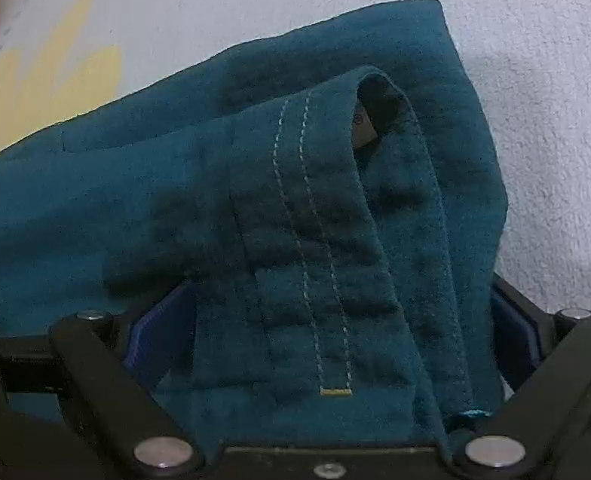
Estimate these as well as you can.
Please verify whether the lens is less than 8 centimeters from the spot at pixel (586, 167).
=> No
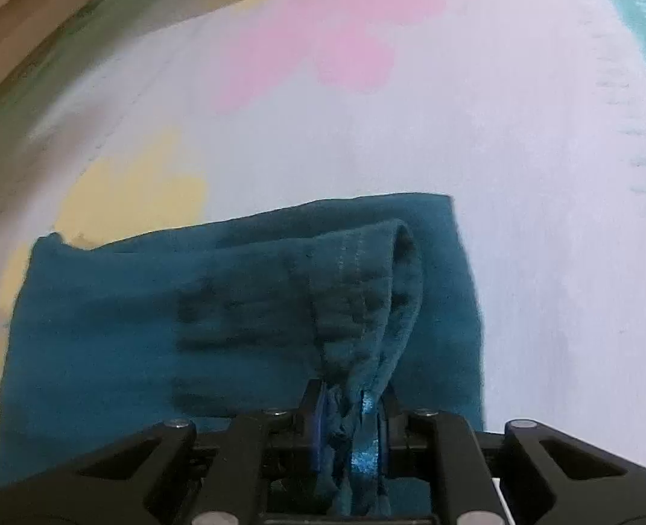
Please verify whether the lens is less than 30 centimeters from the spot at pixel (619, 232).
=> Yes
